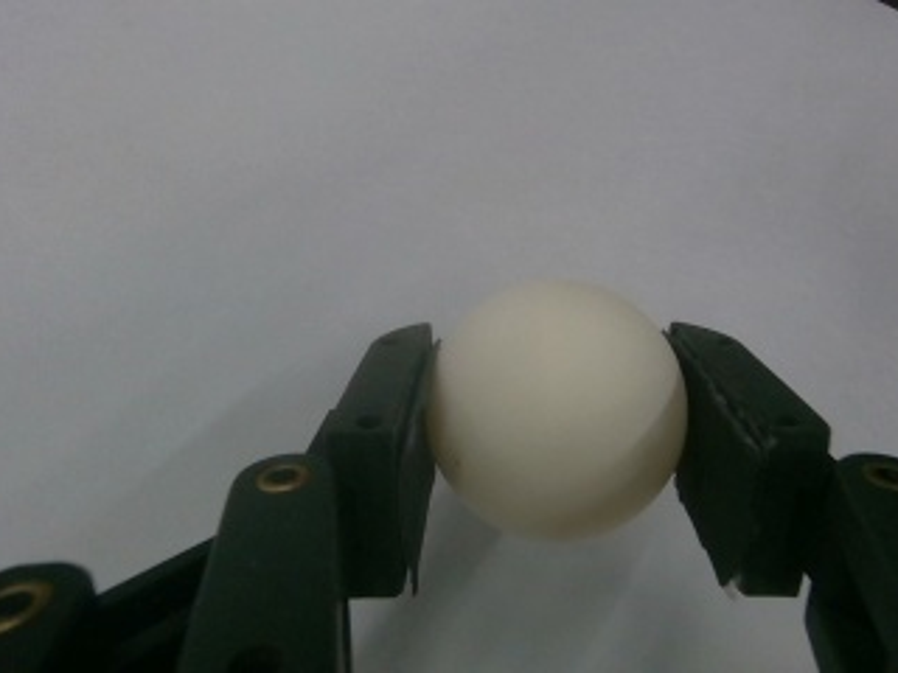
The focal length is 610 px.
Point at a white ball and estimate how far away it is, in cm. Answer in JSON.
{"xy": [559, 413], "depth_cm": 6.8}
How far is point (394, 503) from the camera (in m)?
0.070
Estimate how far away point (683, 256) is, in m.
0.179
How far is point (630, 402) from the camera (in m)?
0.070
